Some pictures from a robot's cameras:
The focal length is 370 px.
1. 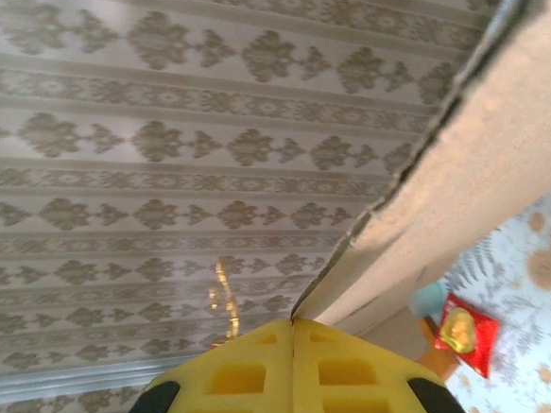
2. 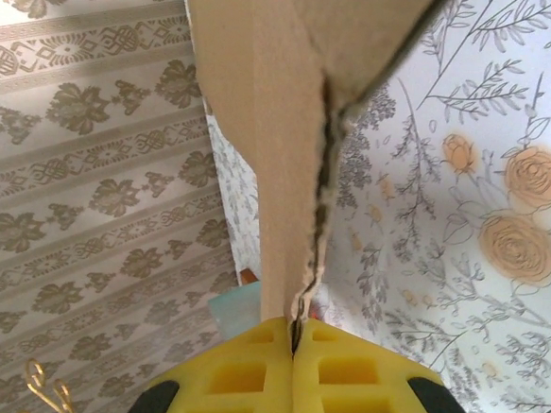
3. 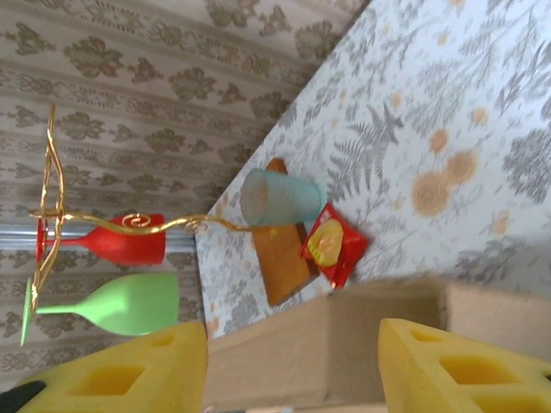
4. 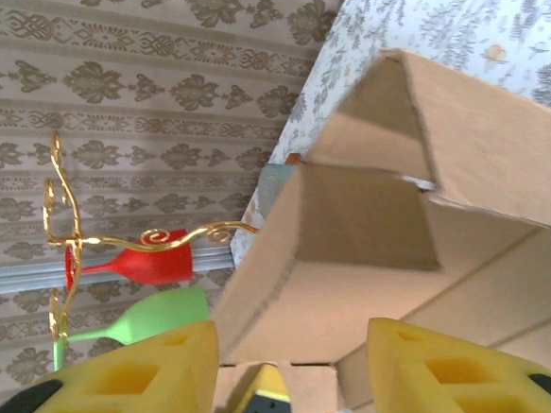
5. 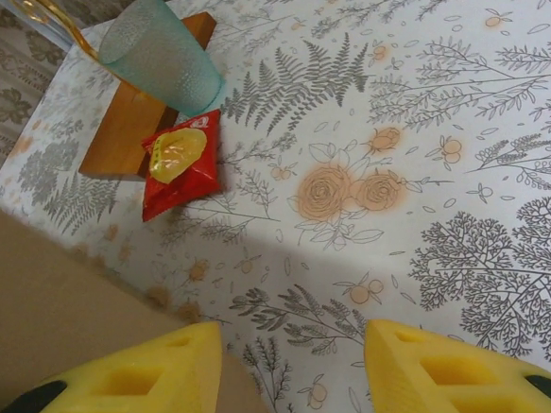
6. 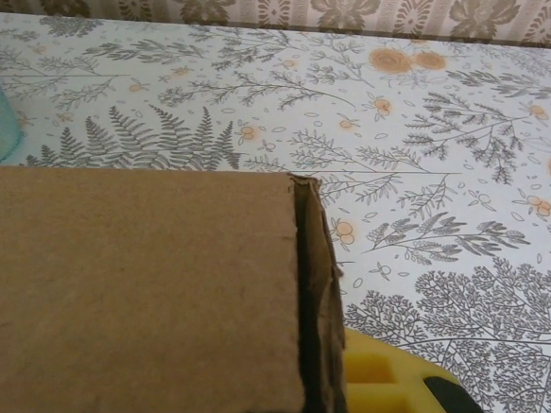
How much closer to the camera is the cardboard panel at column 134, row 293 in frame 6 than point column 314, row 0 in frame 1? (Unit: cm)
38.4 cm
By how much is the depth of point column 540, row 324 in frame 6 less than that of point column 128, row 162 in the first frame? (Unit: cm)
33.6 cm
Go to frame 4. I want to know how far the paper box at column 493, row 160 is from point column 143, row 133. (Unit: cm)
57.1 cm
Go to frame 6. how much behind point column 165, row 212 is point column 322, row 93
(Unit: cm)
24.3 cm
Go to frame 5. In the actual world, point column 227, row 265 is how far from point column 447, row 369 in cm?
22.5 cm
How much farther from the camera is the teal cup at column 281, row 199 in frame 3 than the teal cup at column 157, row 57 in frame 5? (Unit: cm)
16.5 cm
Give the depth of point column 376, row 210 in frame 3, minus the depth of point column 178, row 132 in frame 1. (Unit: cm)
-8.9 cm
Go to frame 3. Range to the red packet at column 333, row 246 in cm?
45.8 cm
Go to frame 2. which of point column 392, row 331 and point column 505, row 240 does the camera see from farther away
Point column 392, row 331
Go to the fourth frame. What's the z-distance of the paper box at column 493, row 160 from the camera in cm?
9.9 cm
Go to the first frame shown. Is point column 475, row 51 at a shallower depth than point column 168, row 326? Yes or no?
Yes
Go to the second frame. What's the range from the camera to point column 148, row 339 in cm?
75.2 cm
